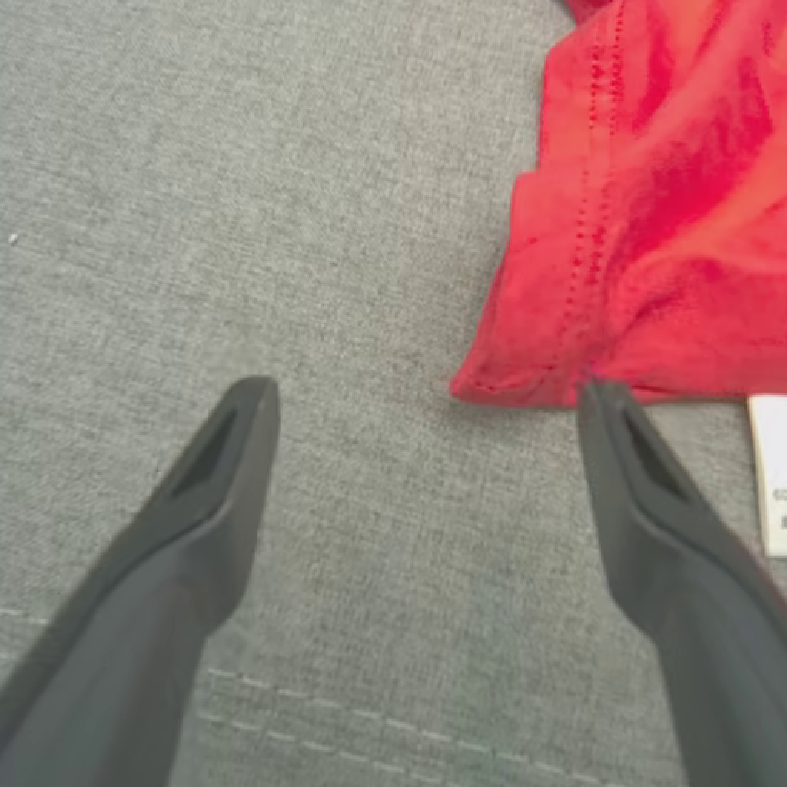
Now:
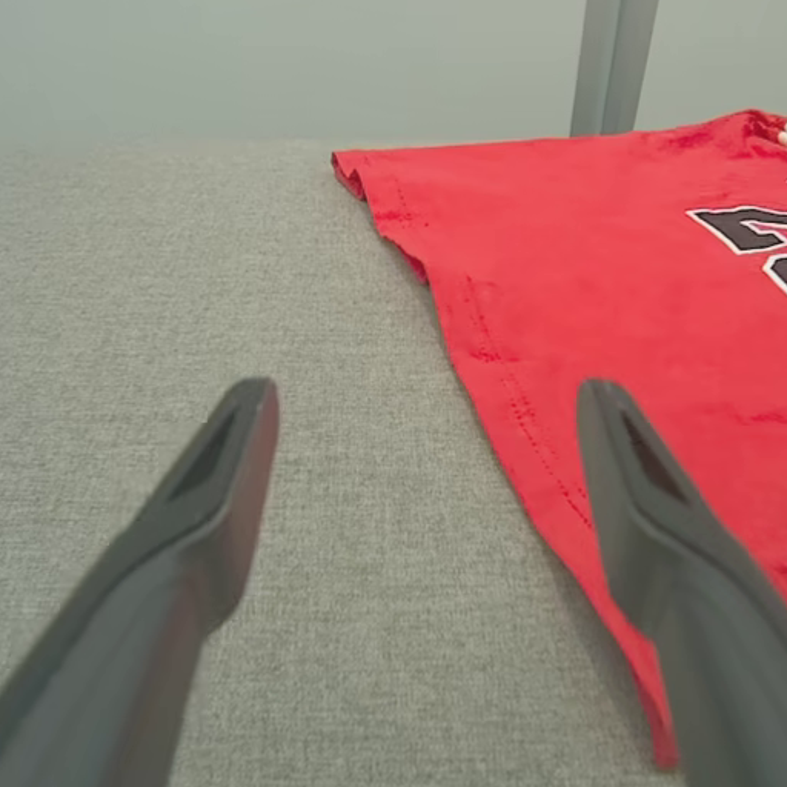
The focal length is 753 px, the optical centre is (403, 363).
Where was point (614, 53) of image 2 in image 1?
out of view
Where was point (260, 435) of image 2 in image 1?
on the gripper
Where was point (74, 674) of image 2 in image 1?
on the gripper
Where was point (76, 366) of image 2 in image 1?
out of view
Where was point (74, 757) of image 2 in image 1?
on the gripper
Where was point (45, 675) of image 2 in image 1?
on the gripper
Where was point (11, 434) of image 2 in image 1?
out of view
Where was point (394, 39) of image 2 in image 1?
out of view
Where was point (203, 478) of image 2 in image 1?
on the gripper
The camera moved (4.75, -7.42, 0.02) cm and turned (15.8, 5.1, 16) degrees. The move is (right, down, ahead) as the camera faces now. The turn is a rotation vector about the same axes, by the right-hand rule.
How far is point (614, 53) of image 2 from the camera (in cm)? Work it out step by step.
Same point in image 1: out of view, so can't triangulate
Depth by eye ≈ 73.4 cm
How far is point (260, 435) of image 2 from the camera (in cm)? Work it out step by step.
Same point in image 1: it moves with the camera, so can't triangulate
Depth by eye ≈ 9.5 cm
